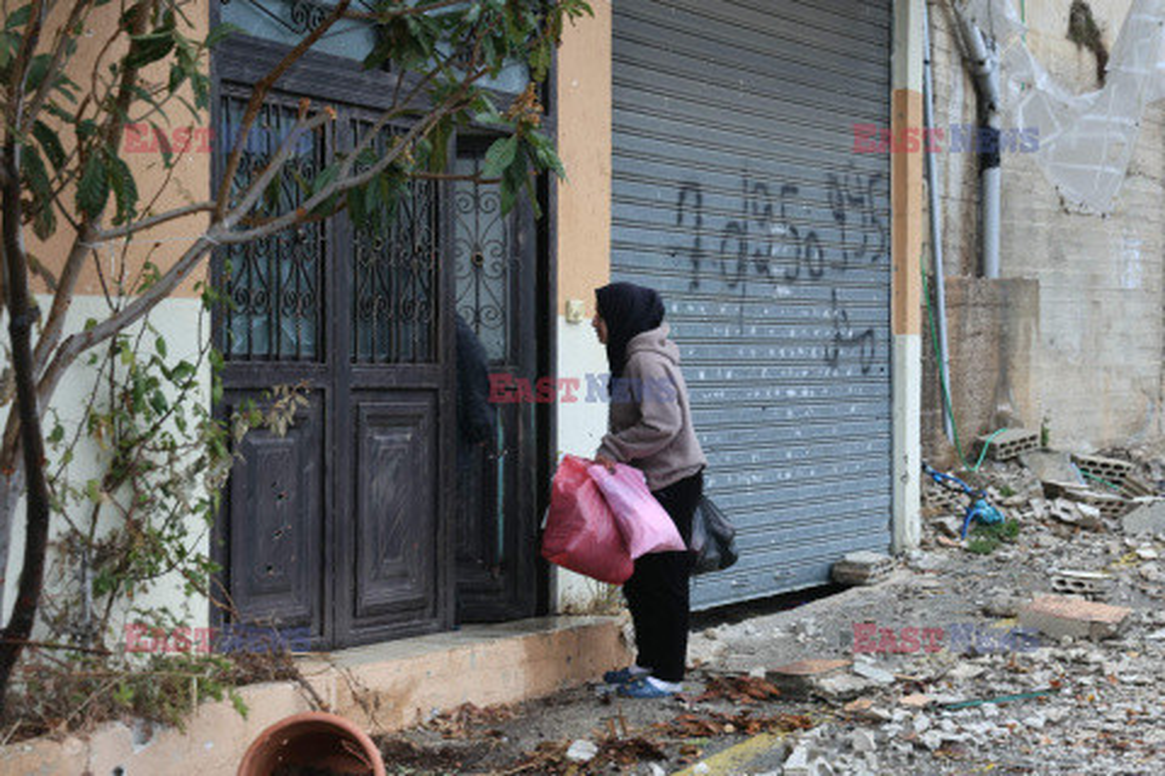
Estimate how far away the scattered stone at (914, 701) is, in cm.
536.3
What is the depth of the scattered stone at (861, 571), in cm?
821.9
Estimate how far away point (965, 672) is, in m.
5.840
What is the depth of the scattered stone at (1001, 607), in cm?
714.8
